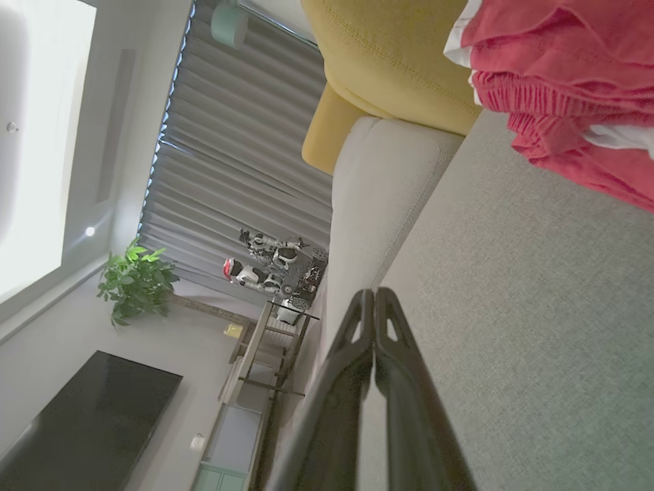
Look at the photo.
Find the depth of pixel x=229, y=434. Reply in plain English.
Relative to the camera, pixel x=229, y=434 sits at a depth of 245cm.
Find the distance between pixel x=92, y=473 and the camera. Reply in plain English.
The camera depth at pixel x=92, y=473 is 214cm.
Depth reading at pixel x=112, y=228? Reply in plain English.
Pixel x=112, y=228 lies at roughly 422cm from the camera.
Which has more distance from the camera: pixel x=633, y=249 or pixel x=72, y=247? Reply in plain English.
Between pixel x=72, y=247 and pixel x=633, y=249, the one lying at greater depth is pixel x=72, y=247.
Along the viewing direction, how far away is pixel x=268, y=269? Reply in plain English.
The z-distance from the camera to pixel x=268, y=269 is 399cm.
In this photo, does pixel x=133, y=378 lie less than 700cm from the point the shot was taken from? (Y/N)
Y
